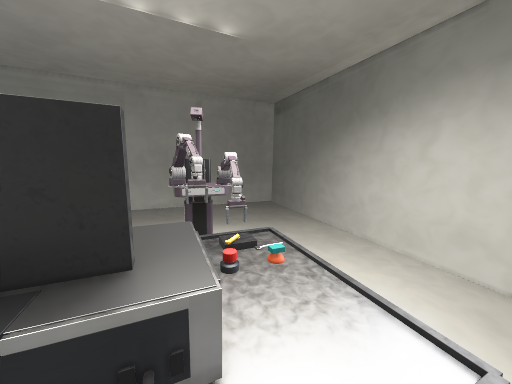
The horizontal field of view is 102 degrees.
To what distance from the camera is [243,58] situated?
346.3cm

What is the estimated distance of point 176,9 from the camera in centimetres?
235.3

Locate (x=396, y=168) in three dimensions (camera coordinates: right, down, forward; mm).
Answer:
(2034, -340, 3018)

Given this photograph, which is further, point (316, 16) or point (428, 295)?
point (316, 16)

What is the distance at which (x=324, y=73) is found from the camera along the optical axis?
13.083ft

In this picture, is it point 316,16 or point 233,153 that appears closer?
point 233,153

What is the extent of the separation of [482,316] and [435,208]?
1.22m

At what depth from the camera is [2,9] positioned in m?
2.41

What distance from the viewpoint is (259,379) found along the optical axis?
1.813 ft

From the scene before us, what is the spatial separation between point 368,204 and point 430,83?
1807 mm

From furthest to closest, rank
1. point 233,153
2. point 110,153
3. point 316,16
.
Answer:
point 316,16
point 233,153
point 110,153

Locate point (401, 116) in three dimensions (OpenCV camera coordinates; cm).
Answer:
(204.1, -105.9, 292.4)

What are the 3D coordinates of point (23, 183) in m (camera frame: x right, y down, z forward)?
(-0.517, -0.019, 0.463)

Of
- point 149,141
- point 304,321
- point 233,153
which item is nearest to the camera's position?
point 304,321

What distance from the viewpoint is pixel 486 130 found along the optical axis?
2.17 metres

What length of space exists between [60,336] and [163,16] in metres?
3.23

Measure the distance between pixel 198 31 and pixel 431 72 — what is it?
9.861 feet

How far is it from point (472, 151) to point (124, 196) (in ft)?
10.62

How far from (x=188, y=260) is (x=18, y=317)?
34.8 centimetres

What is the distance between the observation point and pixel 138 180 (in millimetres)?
5105

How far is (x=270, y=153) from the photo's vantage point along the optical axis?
6448 millimetres

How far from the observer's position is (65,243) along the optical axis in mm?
510
